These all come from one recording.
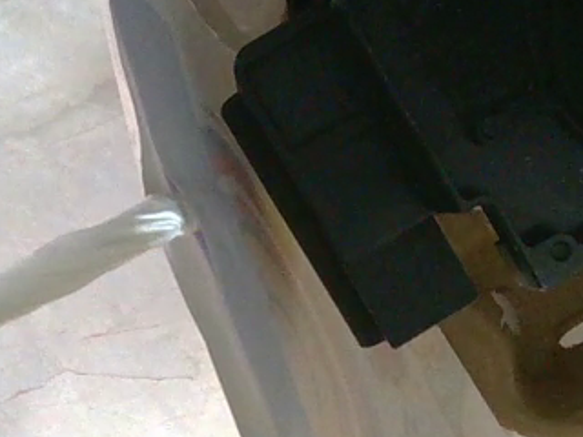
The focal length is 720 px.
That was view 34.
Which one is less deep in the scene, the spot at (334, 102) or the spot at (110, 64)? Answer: spot at (334, 102)
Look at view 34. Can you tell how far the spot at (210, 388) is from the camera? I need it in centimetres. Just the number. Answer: 32.6
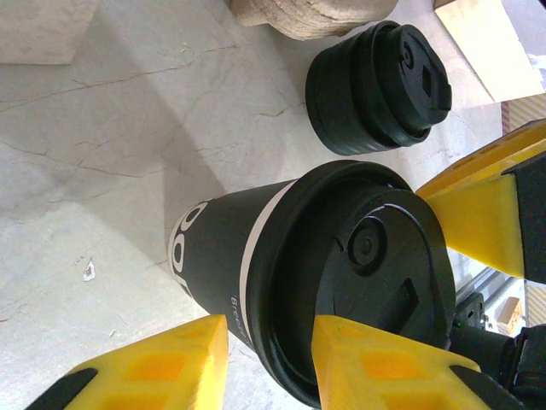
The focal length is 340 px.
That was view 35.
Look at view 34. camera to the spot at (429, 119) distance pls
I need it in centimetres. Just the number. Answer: 11.8
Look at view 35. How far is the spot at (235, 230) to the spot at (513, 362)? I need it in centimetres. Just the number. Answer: 37.3
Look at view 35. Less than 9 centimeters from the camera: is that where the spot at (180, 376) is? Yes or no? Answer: yes
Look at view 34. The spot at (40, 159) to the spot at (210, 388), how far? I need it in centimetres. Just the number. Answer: 13.8
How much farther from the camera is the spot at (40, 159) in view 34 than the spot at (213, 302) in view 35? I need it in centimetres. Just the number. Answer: 21.2
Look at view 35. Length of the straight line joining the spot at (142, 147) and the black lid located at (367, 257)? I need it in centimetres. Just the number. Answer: 13.4
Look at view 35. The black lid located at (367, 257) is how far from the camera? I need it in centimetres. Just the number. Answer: 10.7
